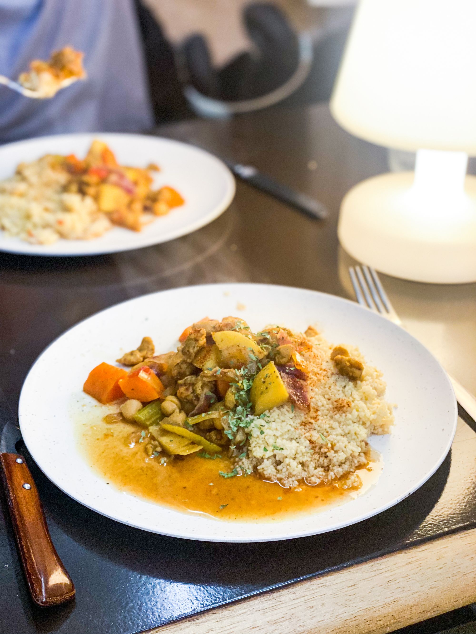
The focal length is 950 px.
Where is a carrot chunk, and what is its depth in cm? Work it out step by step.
Position in the image: (141, 385)
Opposite edges: (119, 381), (164, 388)
Size in pixels = sqrt((164 - 119)^2 + (388 - 381)^2) = 46 px
True size: about 2.8 cm
Distance = focal length * true size / size in pixels = 950 * 2.8 / 46 = 57.8 cm
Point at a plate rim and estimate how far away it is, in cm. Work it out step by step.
Position in the image: (225, 523)
Opposite edges: (18, 415), (453, 437)
Size in pixels = sqrt((453 - 18)^2 + (437 - 415)^2) = 436 px
True size: about 23.1 cm
Distance = focal length * true size / size in pixels = 950 * 23.1 / 436 = 50.3 cm
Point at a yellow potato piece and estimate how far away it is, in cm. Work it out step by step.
Position in the image: (193, 437)
Opposite edges: (164, 424), (221, 451)
Size in pixels = sqrt((221 - 164)^2 + (451 - 424)^2) = 63 px
True size: about 3.7 cm
Distance = focal length * true size / size in pixels = 950 * 3.7 / 63 = 55.8 cm
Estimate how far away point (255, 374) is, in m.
0.561
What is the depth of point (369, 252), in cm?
74.0
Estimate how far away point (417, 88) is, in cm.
64.8
